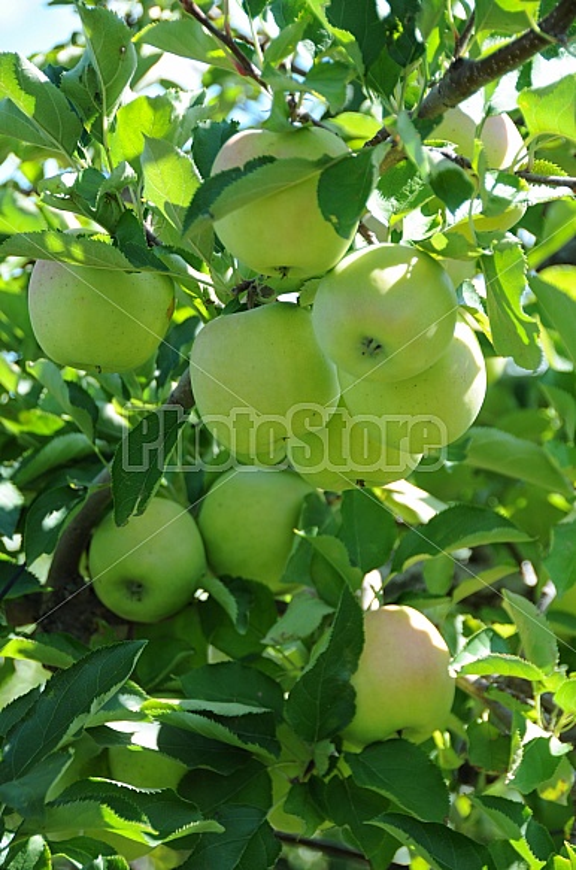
farther from camera: the green leaf at (127, 812) or the shaded leaf at (329, 678)? Tell me briefly.
Answer: The shaded leaf, I'd say.
What's the camera depth reading for the green apple at (261, 379), in inches? Tell me briefly.
Answer: Estimated at 29.3 inches.
Pixel (160, 669) further away than pixel (84, 699)?
Answer: Yes.
distance camera pixel (357, 197)
Measure in inches. Tell me briefly.
Answer: 26.5 inches.
From this vantage point, how far off is pixel (512, 273), in inches? Tell me briefly.
Answer: About 28.4 inches from the camera.
Find the distance between the green apple at (261, 379) and the green leaf at (127, 812). Measure in inches. Tell me briefly.
Answer: The distance is about 8.2 inches.
How distant is pixel (357, 197) from the shaded leaf at (329, 678), in inches? Tell me briefly.
Answer: Just about 11.4 inches.
For the log: distance between pixel (512, 273) and pixel (84, 699), in inches? Tell me briefly.
Answer: About 10.9 inches apart.
